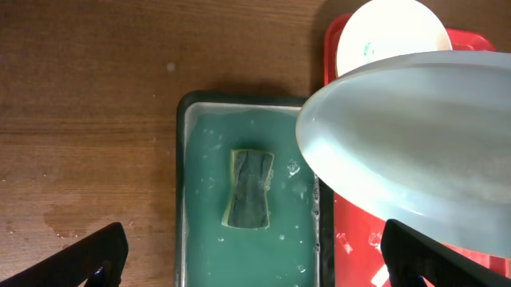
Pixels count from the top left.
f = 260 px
**Question:** Which side of centre would the smeared plate @ [391, 32] appear on in a copy of this photo wrongly mirrored left-to-right twice, right or left? Format: JSON
**Answer:** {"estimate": "right"}

**Question:** Would the right arm have the shorter reach to the smeared plate @ [391, 32], if arms stood at the photo's left and right edges? Format: JSON
**Answer:** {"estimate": "yes"}

**Question:** Turning the photo upside down by spinning it 180 degrees, on which side would the red tray @ [350, 239] appear, right or left? Format: JSON
**Answer:** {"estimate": "left"}

